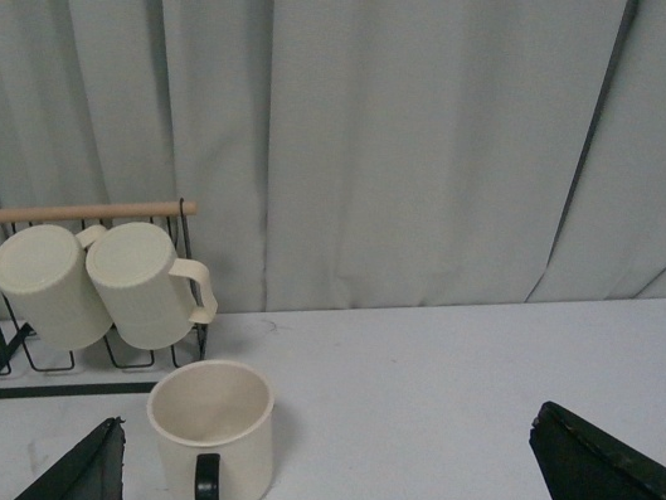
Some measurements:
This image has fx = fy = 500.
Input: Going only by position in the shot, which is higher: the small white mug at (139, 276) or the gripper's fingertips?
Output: The small white mug at (139, 276) is higher in the shot.
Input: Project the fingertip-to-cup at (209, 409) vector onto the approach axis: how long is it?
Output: It's 26 centimeters.
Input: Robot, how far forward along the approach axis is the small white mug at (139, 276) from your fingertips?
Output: The small white mug at (139, 276) is 29 centimeters ahead.
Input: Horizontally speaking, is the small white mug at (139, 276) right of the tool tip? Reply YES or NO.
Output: NO.
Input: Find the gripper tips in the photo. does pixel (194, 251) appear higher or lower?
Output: Pixel (194, 251) is higher in the photo.
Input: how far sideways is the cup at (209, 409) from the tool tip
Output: 6 centimeters left or so.
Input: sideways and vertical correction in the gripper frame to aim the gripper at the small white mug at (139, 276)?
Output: To center the small white mug at (139, 276) on the tool axis, the gripper moves 11 centimeters left and 11 centimeters down.
